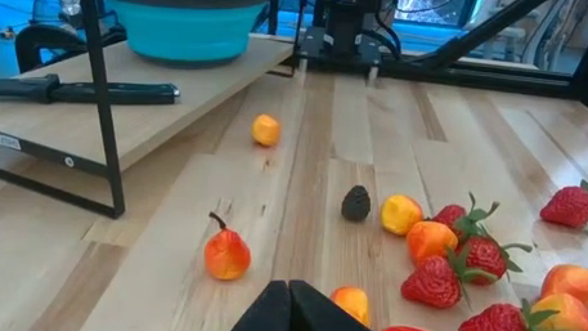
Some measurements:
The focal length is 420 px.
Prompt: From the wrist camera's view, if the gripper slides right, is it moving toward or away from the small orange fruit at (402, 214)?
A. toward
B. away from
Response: A.

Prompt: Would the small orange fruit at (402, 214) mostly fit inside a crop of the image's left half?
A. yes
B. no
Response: B.

